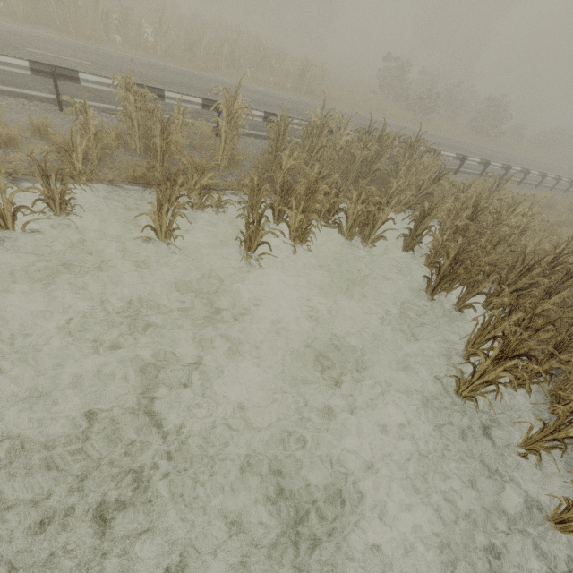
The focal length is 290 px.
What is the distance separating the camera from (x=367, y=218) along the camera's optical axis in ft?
23.4

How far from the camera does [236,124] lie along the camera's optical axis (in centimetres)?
692

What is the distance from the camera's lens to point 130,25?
15500mm

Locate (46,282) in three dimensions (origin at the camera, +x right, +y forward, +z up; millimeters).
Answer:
(-3966, 4727, 66)

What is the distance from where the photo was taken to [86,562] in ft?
8.98

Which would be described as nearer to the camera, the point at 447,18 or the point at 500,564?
the point at 500,564

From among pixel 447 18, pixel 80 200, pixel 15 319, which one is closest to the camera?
pixel 15 319

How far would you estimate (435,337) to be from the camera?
6.00 meters

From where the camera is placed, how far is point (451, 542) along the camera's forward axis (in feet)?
11.5

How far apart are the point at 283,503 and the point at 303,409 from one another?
1207 mm

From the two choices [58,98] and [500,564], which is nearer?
[500,564]

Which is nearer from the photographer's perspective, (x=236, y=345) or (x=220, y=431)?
(x=220, y=431)

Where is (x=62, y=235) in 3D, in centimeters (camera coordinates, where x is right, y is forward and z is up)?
(-427, 546, 98)

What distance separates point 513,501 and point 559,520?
0.46 metres

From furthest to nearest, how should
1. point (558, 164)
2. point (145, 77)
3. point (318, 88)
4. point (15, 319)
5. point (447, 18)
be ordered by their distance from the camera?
point (447, 18) > point (558, 164) > point (318, 88) > point (145, 77) > point (15, 319)

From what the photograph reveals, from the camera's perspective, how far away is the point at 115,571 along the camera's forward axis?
2748 mm

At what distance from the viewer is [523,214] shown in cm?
850

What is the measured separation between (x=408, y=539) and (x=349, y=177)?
9052mm

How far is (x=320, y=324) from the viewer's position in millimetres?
5660
